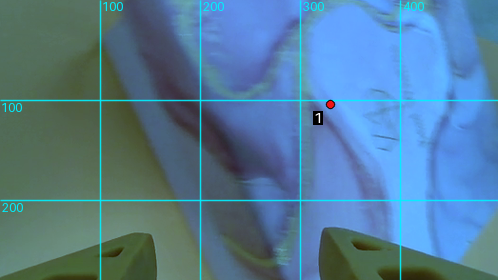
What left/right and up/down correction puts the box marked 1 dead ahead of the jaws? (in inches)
1.3 to the right; 0.7 up
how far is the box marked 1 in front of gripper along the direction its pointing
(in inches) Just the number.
1.8
